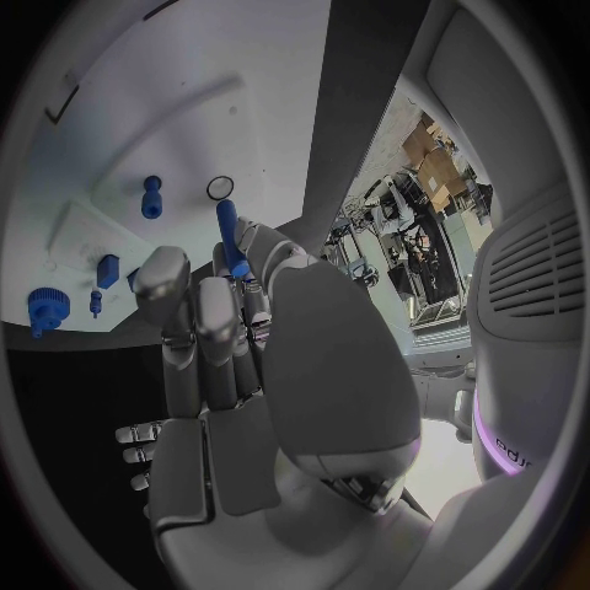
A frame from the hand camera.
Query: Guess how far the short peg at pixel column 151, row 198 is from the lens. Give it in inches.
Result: Approx. 2.8 inches
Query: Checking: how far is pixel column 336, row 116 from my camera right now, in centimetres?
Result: Approx. 10.4 centimetres
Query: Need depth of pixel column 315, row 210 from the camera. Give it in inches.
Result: Approx. 9.2 inches
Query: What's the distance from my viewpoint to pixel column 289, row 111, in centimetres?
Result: Approx. 8.7 centimetres
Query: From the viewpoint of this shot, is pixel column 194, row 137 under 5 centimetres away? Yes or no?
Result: No
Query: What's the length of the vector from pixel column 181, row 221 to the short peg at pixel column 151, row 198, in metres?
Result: Approx. 0.054 metres
